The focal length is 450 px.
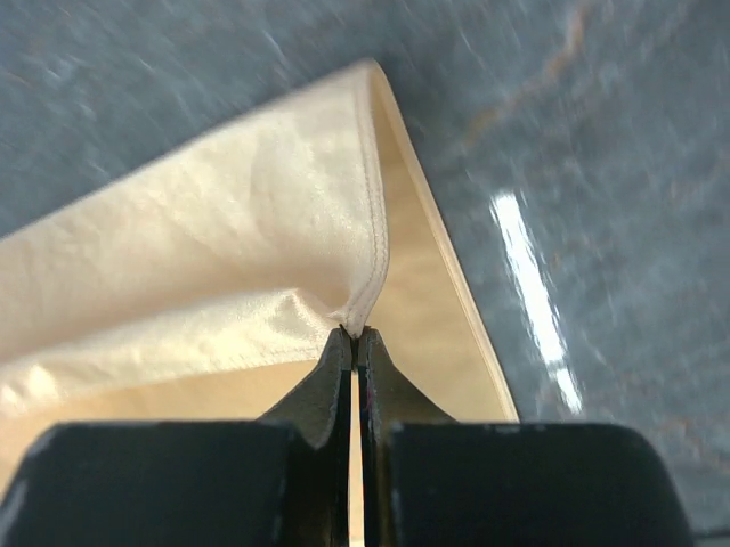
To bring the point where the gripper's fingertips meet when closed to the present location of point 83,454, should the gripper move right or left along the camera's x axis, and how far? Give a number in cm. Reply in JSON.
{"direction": "left", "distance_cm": 1.9}

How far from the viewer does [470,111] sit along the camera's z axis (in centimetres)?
24.1

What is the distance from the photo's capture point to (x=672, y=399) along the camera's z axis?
0.832ft

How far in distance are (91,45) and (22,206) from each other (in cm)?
12.8

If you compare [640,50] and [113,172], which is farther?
[113,172]

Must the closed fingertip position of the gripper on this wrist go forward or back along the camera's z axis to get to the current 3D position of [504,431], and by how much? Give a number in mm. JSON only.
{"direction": "back", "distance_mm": 115}

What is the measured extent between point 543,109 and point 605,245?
0.08 metres

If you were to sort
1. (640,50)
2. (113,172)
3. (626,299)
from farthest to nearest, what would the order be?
(113,172) > (626,299) > (640,50)

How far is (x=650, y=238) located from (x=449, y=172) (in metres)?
0.11

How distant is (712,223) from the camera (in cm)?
22.9

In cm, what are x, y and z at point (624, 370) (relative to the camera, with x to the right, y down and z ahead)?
(15.1, 5.6, 25.6)

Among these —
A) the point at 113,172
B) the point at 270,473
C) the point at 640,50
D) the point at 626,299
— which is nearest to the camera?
the point at 270,473

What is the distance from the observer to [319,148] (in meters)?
0.25

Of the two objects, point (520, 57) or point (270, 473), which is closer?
point (270, 473)

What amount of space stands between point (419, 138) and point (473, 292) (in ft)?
0.31

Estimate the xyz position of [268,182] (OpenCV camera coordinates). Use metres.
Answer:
(-0.055, -0.054, 0.262)

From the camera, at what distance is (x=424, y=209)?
0.26 metres

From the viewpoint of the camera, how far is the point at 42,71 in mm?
290

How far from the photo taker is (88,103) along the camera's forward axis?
288 mm

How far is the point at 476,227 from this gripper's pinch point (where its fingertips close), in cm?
13.4

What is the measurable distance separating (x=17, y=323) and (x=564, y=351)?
39.4 cm

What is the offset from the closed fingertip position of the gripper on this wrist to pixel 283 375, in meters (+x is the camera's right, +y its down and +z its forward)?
(-0.053, 0.050, 0.162)

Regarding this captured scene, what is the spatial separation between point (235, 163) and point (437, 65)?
0.423 ft

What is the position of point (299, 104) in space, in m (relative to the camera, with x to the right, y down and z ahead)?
(-0.036, -0.097, 0.252)

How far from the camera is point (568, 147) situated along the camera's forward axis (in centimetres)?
23.5

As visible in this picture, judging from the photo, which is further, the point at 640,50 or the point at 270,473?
the point at 640,50

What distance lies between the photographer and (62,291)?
1.062ft
